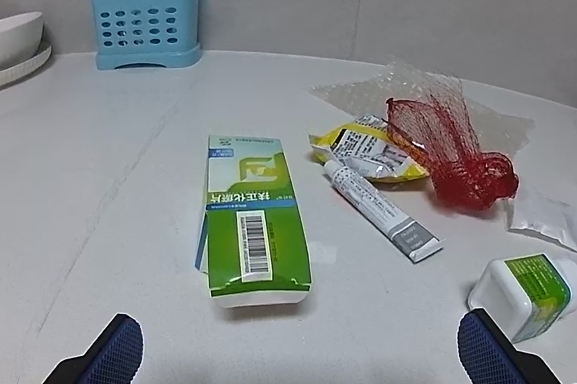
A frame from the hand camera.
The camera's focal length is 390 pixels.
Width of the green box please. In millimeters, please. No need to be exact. 49
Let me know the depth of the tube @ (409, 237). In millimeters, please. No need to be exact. 253
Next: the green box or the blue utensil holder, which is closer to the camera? green box
